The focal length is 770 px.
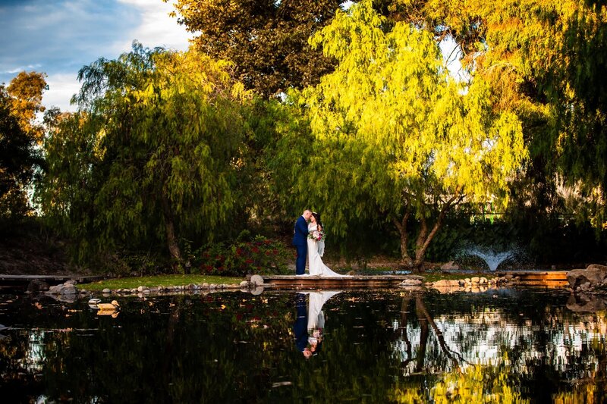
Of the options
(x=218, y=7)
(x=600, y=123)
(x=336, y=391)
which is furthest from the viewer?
(x=218, y=7)

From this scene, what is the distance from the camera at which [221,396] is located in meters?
6.17

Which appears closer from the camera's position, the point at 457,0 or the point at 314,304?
the point at 314,304

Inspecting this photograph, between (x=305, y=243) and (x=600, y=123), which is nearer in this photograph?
(x=600, y=123)

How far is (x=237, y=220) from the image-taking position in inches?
1064

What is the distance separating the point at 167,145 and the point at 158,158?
46cm

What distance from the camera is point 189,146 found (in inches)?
935

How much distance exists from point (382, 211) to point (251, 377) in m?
20.6

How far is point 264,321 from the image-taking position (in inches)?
464

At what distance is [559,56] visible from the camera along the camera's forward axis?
19969 mm

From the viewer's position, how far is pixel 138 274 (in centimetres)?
2523

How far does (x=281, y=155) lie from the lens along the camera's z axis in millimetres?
27641

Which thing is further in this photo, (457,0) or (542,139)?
(457,0)

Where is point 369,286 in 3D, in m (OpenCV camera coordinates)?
(1.83, 2.32, 21.27)

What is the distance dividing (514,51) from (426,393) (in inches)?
880

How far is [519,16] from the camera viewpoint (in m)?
26.0

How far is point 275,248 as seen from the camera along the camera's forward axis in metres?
24.7

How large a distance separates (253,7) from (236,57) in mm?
2804

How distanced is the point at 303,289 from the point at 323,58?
16.0m

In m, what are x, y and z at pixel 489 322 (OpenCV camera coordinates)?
(2.69, 1.74, 11.14)

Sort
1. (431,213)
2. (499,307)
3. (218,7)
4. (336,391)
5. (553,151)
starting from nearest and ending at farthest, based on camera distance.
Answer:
(336,391)
(499,307)
(553,151)
(431,213)
(218,7)

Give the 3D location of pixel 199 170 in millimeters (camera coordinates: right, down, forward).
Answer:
(-3164, -944, 23422)

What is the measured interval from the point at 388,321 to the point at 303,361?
158 inches
